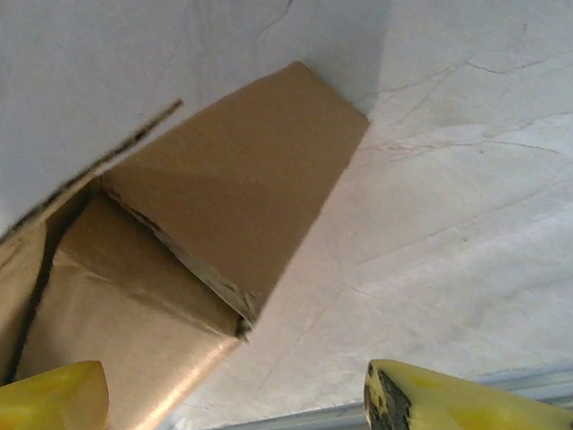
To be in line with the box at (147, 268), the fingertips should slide 0.02 meters left.
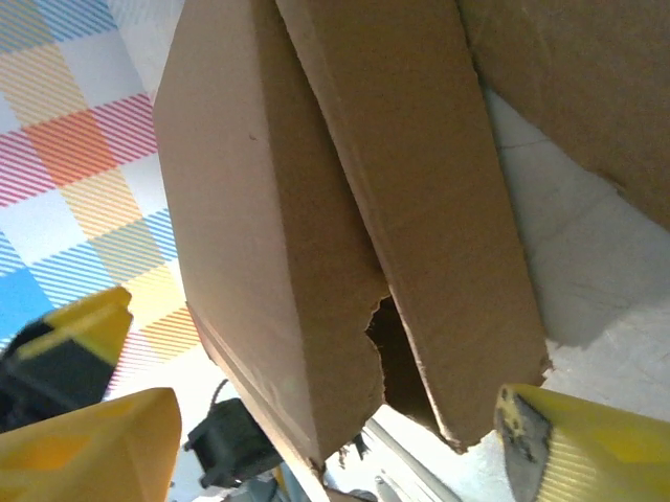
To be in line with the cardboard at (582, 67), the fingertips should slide 0.06 meters right.
